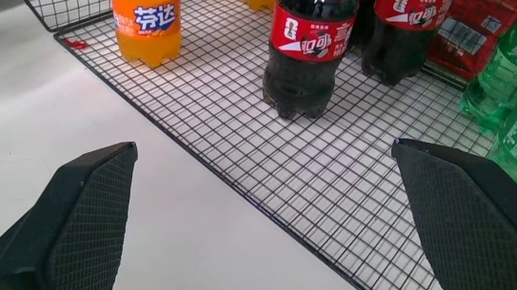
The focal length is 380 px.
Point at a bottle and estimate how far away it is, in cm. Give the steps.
Position in the image: (316, 5)
Edge pixels: (275, 8), (353, 21)
Apparent size = √((353 - 275)² + (21 - 8)²) = 79 px
True size ≈ 5.8 cm
Distance from the camera = focal length × true size / apparent size = 380 × 5.8 / 79 = 27.9 cm
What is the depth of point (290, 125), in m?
0.33
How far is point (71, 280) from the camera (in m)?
0.06
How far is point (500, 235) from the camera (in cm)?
6.4
